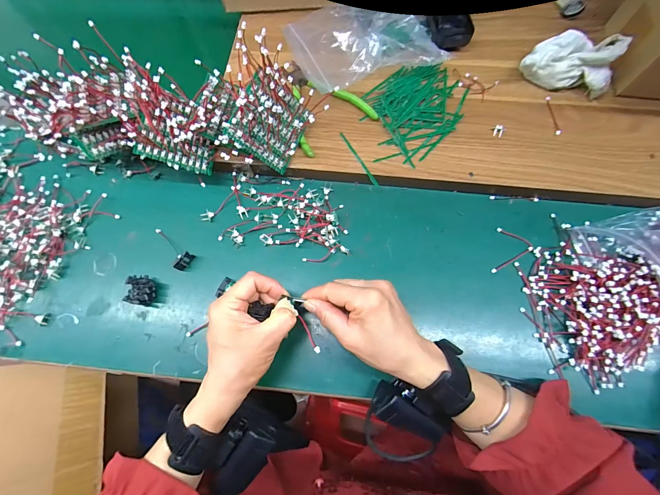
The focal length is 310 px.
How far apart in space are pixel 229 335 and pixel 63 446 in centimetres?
34.0

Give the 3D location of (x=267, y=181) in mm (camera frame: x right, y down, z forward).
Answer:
(-82, -87, 413)

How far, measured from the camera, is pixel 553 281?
35.8 cm

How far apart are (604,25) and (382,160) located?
36.7cm

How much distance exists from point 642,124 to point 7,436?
861 mm

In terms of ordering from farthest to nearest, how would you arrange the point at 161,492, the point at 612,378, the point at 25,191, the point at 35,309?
the point at 25,191 → the point at 35,309 → the point at 612,378 → the point at 161,492

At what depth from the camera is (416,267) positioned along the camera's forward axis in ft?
1.239

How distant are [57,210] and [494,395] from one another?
54.8 centimetres

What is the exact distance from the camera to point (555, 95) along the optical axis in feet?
1.334

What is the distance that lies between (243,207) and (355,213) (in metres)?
0.143

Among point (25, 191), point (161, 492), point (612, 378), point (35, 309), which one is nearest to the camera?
point (161, 492)

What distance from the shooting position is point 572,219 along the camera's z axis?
38.2cm

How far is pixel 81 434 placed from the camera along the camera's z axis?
0.416 m

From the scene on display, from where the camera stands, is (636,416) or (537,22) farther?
(537,22)

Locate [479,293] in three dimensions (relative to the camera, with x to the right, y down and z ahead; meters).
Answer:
(0.174, 0.053, 0.365)

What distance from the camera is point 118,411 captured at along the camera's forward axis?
539mm

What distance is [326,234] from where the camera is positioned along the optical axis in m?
0.381

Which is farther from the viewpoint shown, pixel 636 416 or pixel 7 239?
pixel 7 239

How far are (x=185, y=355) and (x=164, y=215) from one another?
0.178 m

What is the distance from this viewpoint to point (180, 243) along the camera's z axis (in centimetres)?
39.2

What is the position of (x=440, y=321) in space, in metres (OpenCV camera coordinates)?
(0.126, 0.084, 0.356)

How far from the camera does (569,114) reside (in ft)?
1.309
